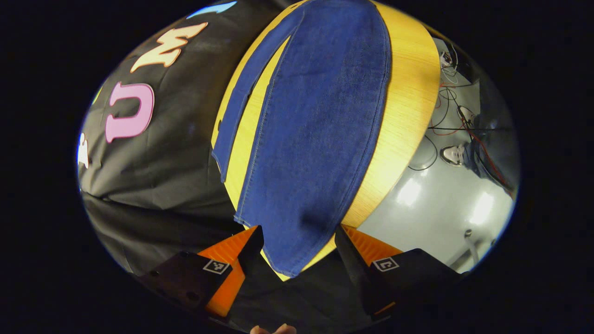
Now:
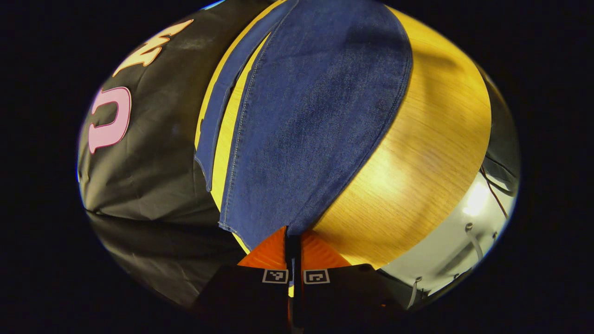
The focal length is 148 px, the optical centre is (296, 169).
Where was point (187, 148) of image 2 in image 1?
[204, 144]
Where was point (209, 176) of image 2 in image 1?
[224, 172]
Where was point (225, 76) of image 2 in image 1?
[243, 83]
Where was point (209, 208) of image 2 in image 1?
[221, 202]
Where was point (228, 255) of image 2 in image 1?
hidden
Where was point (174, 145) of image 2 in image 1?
[191, 142]
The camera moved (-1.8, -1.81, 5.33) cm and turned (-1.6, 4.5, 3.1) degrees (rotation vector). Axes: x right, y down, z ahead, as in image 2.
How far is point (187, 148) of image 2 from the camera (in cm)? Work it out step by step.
In image 1: (204, 144)
Lens distortion: too large to triangulate
Depth ≈ 58.3 cm
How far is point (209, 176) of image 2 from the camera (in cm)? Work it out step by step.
In image 1: (224, 172)
Lens distortion: too large to triangulate
Depth ≈ 36.7 cm
